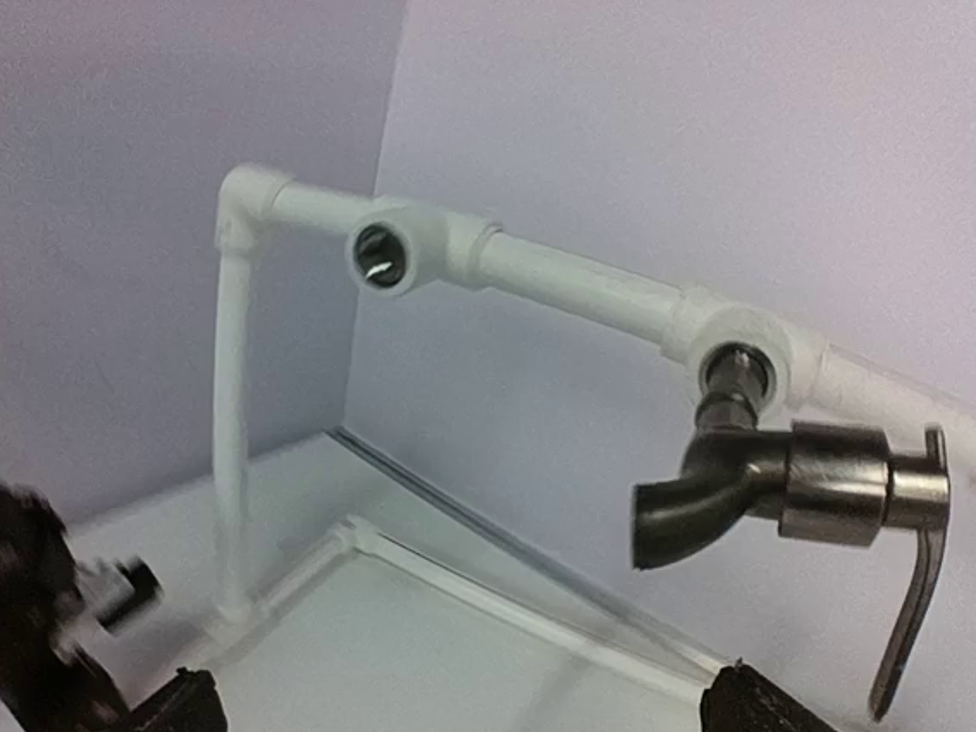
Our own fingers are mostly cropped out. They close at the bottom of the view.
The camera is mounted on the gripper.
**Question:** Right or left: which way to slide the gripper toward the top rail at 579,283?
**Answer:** Right.

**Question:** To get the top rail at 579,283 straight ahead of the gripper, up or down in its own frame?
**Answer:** Up.

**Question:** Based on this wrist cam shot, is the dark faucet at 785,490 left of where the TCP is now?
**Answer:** No.

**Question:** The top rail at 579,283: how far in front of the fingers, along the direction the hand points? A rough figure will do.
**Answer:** 17 cm.

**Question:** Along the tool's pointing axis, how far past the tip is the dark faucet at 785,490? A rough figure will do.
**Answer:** 4 cm.

